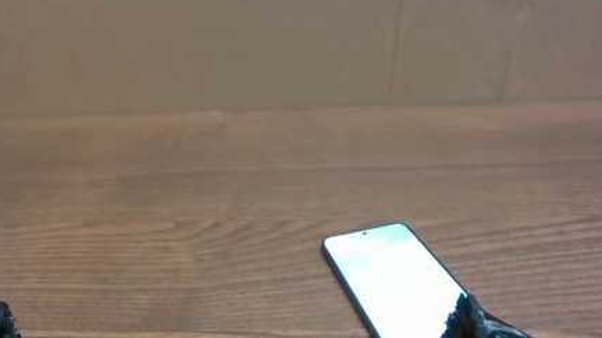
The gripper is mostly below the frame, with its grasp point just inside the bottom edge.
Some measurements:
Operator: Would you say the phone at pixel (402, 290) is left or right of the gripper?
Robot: Right.
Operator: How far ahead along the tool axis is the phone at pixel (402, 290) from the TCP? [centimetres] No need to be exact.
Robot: 17 cm.
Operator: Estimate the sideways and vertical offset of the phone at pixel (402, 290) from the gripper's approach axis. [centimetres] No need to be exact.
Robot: Right by 11 cm, down by 14 cm.
